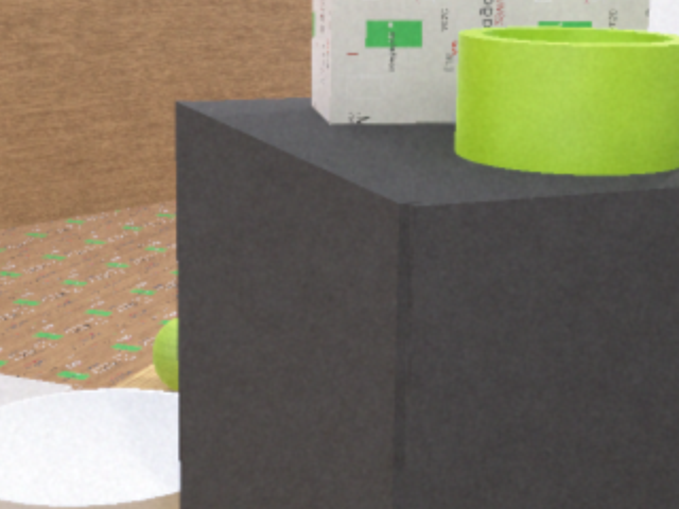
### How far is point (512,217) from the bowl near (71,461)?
21.6 in

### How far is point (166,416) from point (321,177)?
18.9 in

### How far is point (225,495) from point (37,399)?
12.9 in

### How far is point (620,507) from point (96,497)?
18.2 in

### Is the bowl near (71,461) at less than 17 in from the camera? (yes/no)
No

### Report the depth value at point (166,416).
37.0 in

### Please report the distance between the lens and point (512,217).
17.6 in

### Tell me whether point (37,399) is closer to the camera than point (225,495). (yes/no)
No

